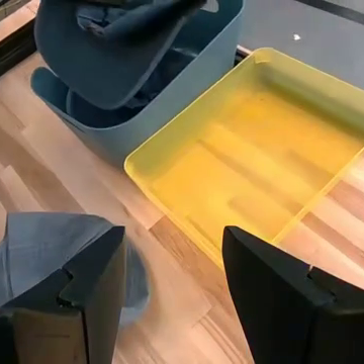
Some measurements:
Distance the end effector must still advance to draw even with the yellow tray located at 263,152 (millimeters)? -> 322 mm
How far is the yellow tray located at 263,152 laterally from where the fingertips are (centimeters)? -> right 13.9 cm
